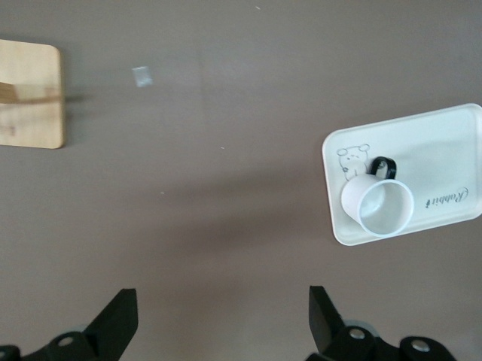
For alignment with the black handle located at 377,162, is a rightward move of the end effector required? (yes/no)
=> yes
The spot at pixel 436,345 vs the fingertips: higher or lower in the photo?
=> lower
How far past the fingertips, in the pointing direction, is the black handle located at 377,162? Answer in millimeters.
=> 358 mm
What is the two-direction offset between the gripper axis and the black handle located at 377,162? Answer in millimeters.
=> right: 247 mm, up: 70 mm
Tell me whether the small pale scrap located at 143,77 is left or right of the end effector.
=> left
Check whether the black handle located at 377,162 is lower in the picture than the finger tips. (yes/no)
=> no
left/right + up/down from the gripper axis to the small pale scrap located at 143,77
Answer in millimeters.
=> left: 152 mm, up: 207 mm
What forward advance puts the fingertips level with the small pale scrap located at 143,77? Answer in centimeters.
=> 32.4 cm
